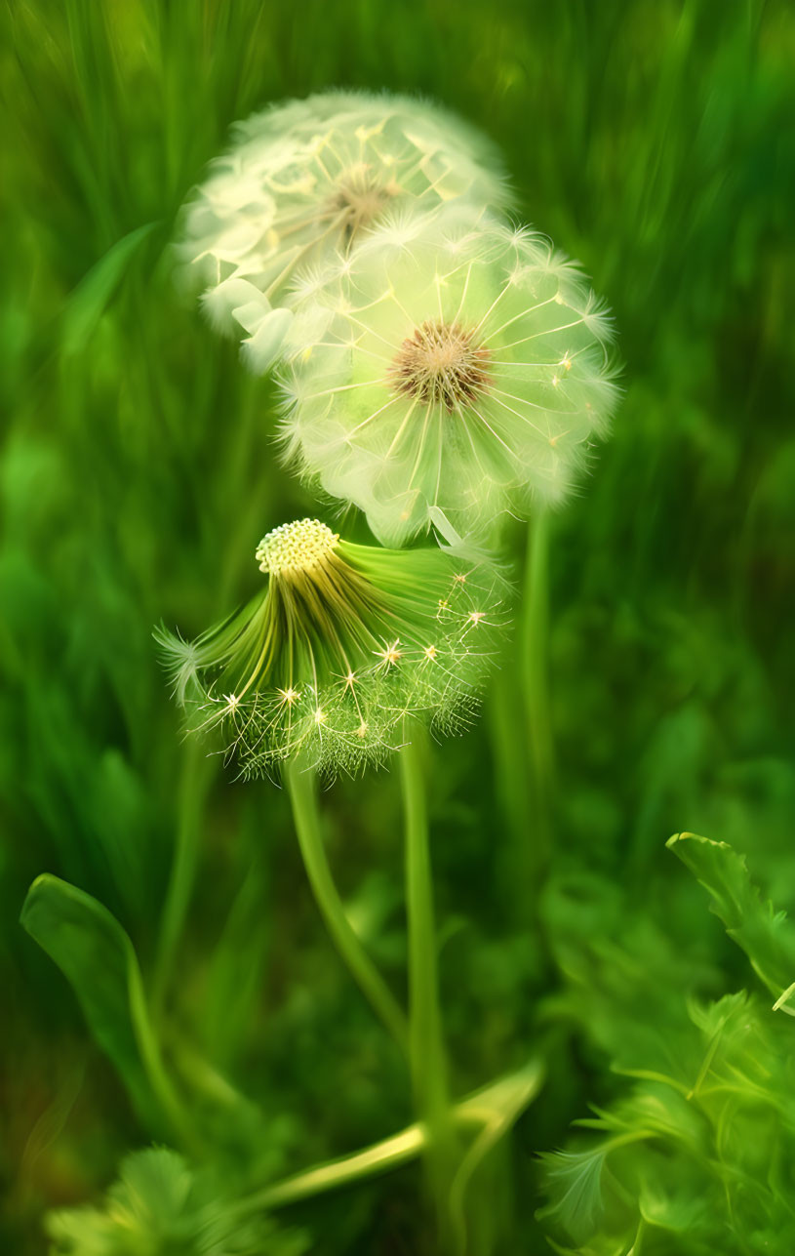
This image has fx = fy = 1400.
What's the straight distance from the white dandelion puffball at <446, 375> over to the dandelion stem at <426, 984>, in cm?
9.1

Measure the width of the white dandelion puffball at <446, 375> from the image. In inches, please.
1.7

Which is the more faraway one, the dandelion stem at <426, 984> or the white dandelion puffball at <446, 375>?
dandelion stem

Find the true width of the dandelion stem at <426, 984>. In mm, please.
4

